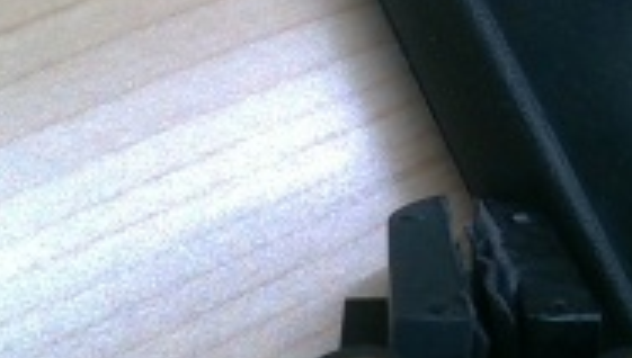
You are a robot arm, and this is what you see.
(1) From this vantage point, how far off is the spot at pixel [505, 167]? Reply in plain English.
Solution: Measured from the camera, the spot at pixel [505, 167] is 9.4 centimetres away.
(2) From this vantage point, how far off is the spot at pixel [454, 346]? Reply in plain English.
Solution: Measured from the camera, the spot at pixel [454, 346] is 7.3 centimetres away.
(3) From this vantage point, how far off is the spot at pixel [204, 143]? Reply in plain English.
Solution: Measured from the camera, the spot at pixel [204, 143] is 11.8 centimetres away.
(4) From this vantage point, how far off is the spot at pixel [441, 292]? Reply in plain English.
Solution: Measured from the camera, the spot at pixel [441, 292] is 7.7 centimetres away.
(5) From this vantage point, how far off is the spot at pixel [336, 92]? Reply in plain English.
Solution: Measured from the camera, the spot at pixel [336, 92] is 12.4 centimetres away.
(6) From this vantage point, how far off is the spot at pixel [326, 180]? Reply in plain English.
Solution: Measured from the camera, the spot at pixel [326, 180] is 11.9 centimetres away.
